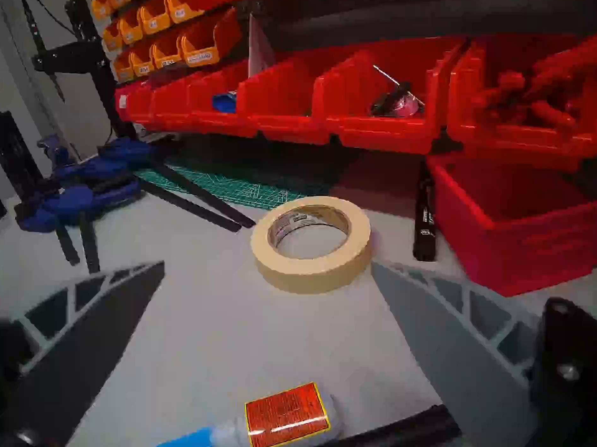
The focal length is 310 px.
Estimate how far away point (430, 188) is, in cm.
32.3
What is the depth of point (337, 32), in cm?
42.4
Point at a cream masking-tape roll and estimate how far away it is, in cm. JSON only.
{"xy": [333, 270], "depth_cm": 24.8}
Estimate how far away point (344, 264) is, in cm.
25.0
